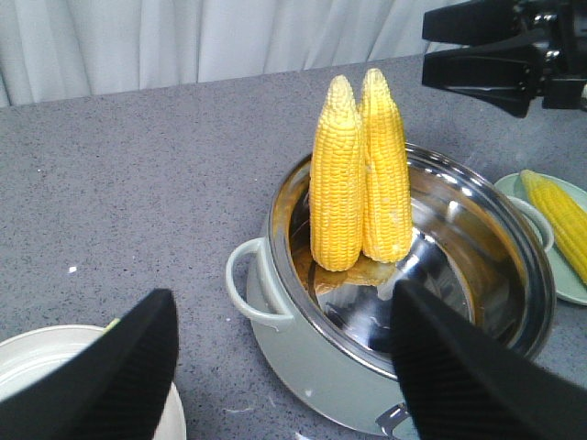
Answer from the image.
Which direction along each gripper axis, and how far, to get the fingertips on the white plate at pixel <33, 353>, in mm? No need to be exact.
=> 199 millimetres to the left, then 179 millimetres down, then 199 millimetres forward
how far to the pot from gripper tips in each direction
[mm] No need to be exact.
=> 26 millimetres to the right, then 117 millimetres down, then 154 millimetres forward
